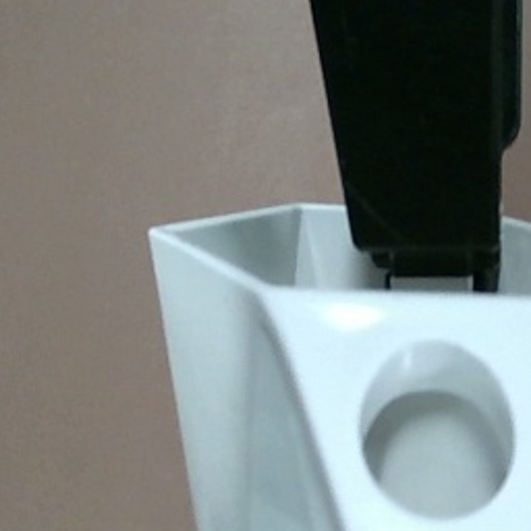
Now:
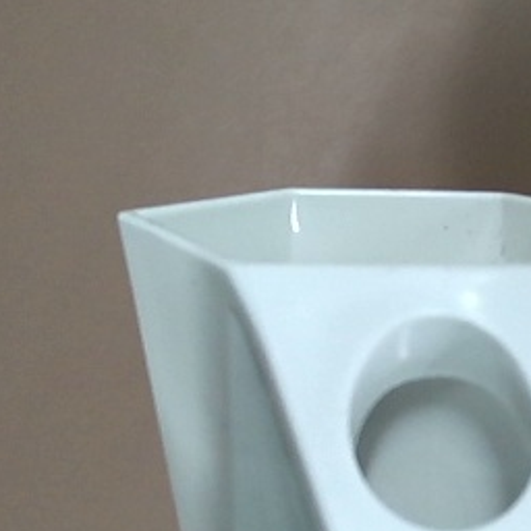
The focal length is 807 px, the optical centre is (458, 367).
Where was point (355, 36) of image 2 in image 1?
[267, 113]
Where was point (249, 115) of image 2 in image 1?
[171, 199]
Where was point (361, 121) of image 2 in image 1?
[279, 195]
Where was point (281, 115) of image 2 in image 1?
[201, 196]
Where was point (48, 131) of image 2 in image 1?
out of view
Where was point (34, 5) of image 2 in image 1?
out of view
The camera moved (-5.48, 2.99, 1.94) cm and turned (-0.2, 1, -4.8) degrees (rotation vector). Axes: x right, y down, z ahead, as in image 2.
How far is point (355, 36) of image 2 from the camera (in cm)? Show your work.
Match in image 1: (267, 113)
Lens distortion: small
Corrected for the turn = (267, 113) rotated by (0.2, -1, 4.8) degrees = (274, 93)
Parallax in x = 274 − 355 = -81 px
Pixels from centre = 274 − 458 = -184 px
Depth = (focal length × move right − pixels from centre × move ahead) ÷ parallax = (807 × (-5.48) − (-184) × 1.94) ÷ (-81) = (-4422.36 − (-356.96)) ÷ (-81) = -4065.4 ÷ (-81) = 50.2 cm
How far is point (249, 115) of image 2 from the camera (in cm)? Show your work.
Match in image 1: (171, 199)
Lens distortion: small
Corrected for the turn = (171, 199) rotated by (0.2, -1, 4.8) degrees = (170, 171)
Parallax in x = 170 − 249 = -79 px
Pixels from centre = 170 − 458 = -288 px
Depth = (focal length × move right − pixels from centre × move ahead) ÷ parallax = (807 × (-5.48) − (-288) × 1.94) ÷ (-79) = (-4422.36 − (-558.72)) ÷ (-79) = -3863.64 ÷ (-79) = 48.9 cm
